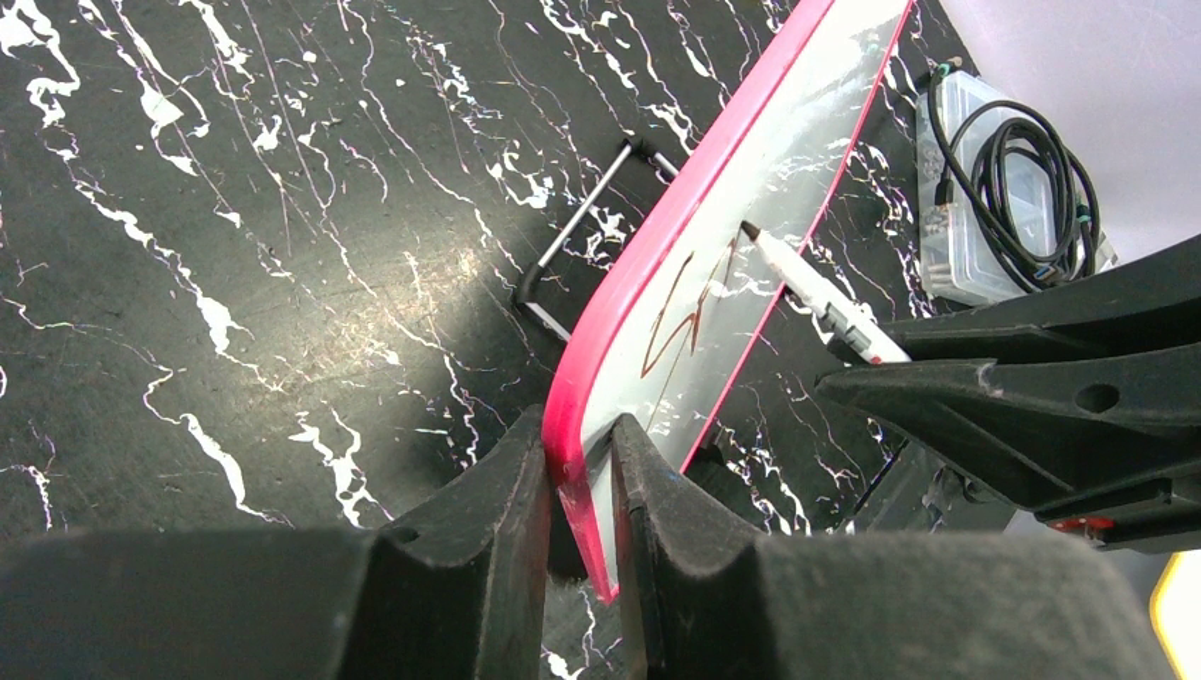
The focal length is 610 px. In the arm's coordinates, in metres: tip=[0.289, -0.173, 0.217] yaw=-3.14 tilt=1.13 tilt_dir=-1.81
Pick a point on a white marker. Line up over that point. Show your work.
White marker: pixel (819, 293)
Going straight down, the gripper lands at: (415, 447)
Gap right in the picture ≈ 0.076 m
Gap up in the picture ≈ 0.040 m
Picture right, in the arm's axes = (cos(yaw), sin(yaw)) = (cos(-3.14), sin(-3.14)) = (-1.000, -0.002)
Picture up, in the arm's axes = (-sin(yaw), cos(yaw)) = (0.002, -1.000)
Move = gap right * picture right + gap up * picture up = 0.076 * (-1.000, -0.002) + 0.040 * (0.002, -1.000) = (-0.076, -0.040) m
New position = tip + move = (0.289, -0.173) + (-0.076, -0.040) = (0.213, -0.213) m
Distance to move = sqrt((-0.076)^2 + (-0.040)^2) = 0.086 m
Lined up to begin with (within 0.02 m)? 0.086 >= 0.02, so no
